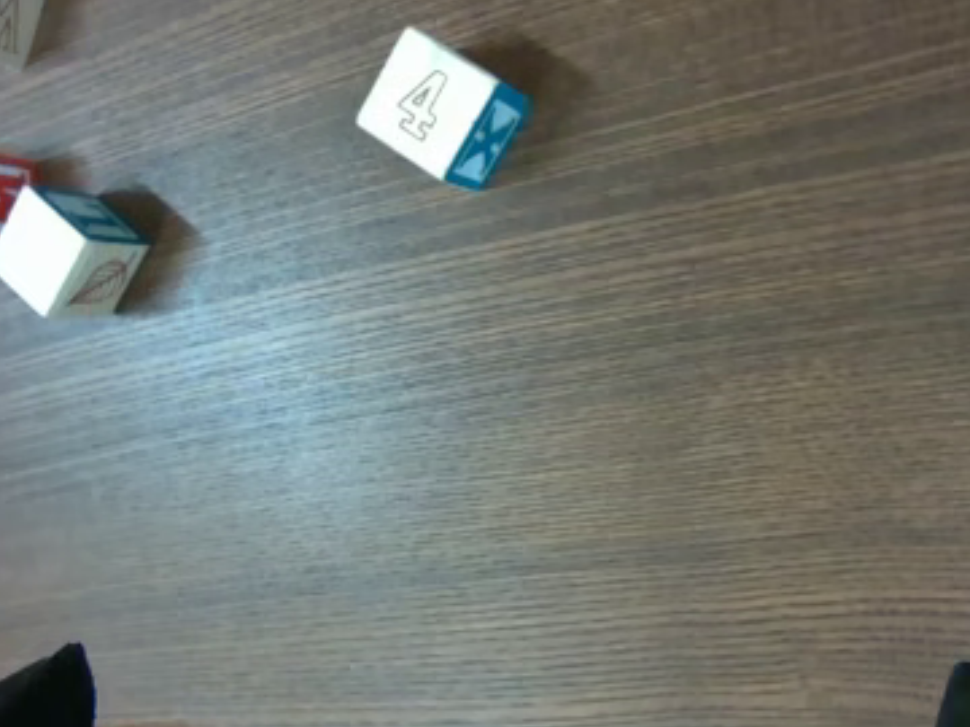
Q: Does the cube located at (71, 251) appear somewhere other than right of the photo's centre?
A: Yes.
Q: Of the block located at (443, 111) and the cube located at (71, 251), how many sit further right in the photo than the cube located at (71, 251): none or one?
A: One.
